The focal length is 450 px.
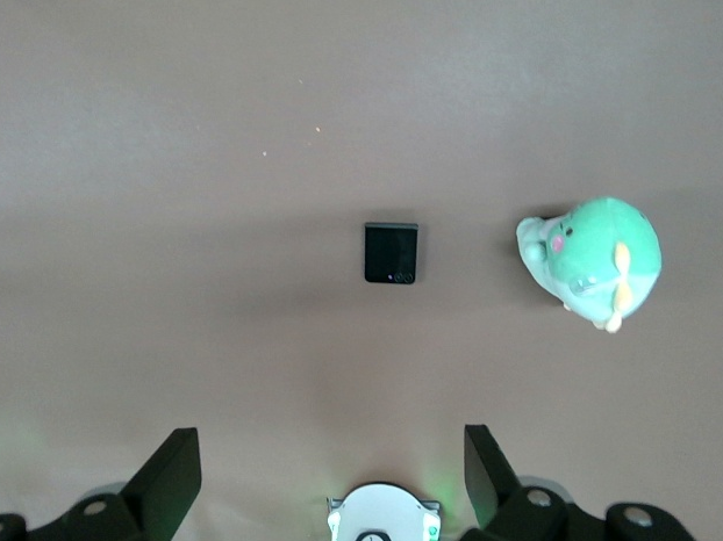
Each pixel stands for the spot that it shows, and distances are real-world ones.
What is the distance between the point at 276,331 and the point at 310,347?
58 millimetres

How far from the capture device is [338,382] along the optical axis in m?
0.695

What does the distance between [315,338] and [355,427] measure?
16.4 centimetres

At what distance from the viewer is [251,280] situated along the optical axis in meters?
0.665

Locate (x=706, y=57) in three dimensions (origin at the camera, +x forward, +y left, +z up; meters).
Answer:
(0.508, -0.393, 0.243)

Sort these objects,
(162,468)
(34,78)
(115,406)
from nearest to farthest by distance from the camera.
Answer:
(162,468), (34,78), (115,406)

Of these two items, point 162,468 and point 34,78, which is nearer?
point 162,468

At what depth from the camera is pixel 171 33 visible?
580mm

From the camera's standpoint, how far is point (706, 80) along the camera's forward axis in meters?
0.515

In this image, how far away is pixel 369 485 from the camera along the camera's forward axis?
735 millimetres

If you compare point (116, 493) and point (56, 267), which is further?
point (56, 267)

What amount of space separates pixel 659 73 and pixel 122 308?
2.639ft

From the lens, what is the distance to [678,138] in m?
0.535

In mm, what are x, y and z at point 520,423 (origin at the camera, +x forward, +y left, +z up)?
(673, -239, -230)

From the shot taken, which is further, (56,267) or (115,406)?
(115,406)

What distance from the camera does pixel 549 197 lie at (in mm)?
575

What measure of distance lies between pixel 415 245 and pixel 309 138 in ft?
0.656

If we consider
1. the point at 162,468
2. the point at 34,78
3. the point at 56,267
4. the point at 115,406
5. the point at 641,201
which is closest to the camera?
the point at 162,468

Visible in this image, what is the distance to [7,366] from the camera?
2.544 ft

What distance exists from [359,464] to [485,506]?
2.172 ft

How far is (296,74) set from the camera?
57.4cm

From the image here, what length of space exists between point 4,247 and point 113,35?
0.383 metres

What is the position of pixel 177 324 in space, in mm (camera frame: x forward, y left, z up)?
(704, 289, -85)
